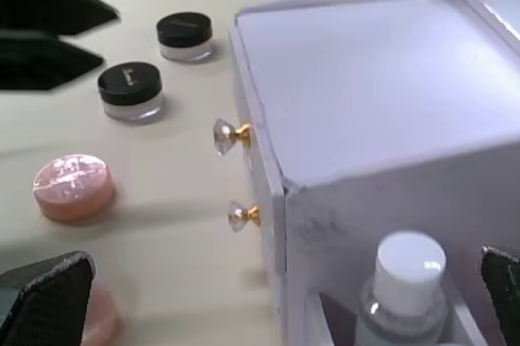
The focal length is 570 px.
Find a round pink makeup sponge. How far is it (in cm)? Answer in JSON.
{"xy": [71, 188], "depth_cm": 39.3}
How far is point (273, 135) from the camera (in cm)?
24.3
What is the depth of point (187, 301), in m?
0.335
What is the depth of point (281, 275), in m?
0.257
